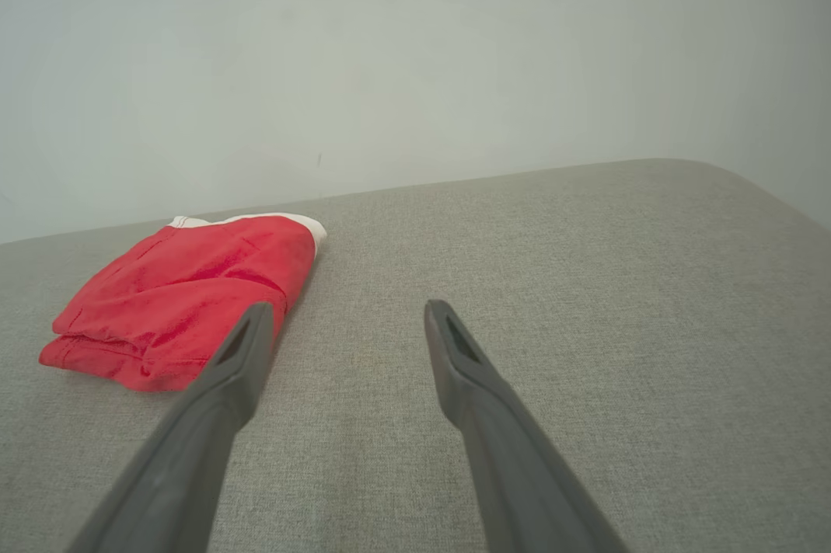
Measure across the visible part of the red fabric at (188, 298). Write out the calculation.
Actual size ~ 18.7 cm
Endpoints: (68, 368), (308, 230)
Size in the image = sqrt((308 - 68)**2 + (368 - 230)**2) = 277 px
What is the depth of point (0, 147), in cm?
59.7
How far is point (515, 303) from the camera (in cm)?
25.3
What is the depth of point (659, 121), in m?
0.514
